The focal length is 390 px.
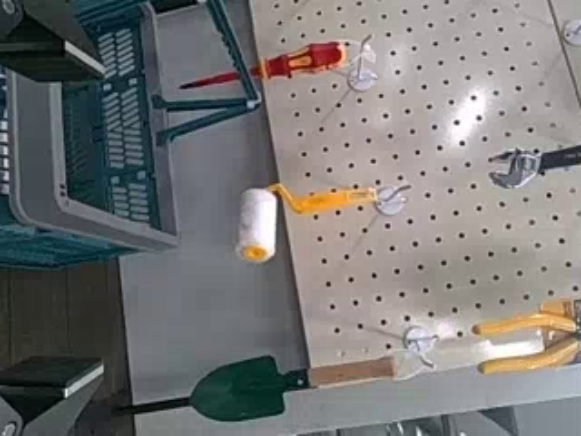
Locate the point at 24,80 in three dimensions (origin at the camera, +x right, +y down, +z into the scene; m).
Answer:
(-0.165, -0.085, 0.243)

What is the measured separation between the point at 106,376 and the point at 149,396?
2.78 inches

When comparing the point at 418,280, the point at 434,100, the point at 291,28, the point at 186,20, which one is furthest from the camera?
the point at 186,20

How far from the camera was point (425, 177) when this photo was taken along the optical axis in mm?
501

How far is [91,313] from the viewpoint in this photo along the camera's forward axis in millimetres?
499

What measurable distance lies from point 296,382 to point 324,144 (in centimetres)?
29.8

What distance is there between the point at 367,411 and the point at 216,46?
1.857ft

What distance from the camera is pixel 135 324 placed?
563 mm

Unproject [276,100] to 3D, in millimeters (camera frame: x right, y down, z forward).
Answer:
(-19, -163, 546)

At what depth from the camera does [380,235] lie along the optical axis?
0.496m

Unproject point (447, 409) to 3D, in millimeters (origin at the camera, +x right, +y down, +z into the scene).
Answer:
(194, 238, 480)

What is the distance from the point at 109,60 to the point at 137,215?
0.199m

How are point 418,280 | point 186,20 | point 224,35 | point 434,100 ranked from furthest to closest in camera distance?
1. point 186,20
2. point 434,100
3. point 418,280
4. point 224,35

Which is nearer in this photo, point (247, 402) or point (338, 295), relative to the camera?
point (247, 402)

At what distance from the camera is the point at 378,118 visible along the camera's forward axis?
522 mm

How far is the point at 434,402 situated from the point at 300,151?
36.3 cm

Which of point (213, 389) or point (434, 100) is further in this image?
point (434, 100)

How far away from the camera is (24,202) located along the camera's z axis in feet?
0.760

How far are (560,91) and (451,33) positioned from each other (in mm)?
159

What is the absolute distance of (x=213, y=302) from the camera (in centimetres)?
54.9

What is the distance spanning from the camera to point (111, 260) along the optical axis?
558mm

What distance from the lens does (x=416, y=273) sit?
1.586 feet

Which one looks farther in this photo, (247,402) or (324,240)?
(324,240)
